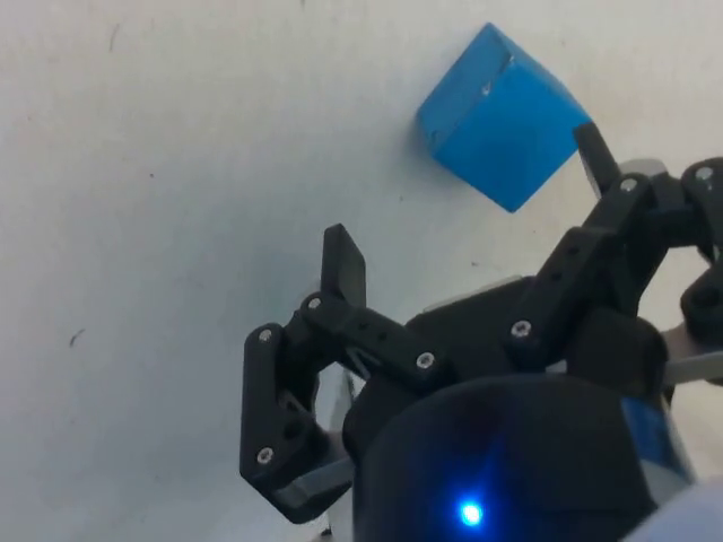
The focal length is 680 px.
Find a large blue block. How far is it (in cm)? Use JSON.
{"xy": [501, 116], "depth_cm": 27.4}
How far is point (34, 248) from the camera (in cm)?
34.8
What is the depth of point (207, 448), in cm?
44.6
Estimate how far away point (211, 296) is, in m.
0.374
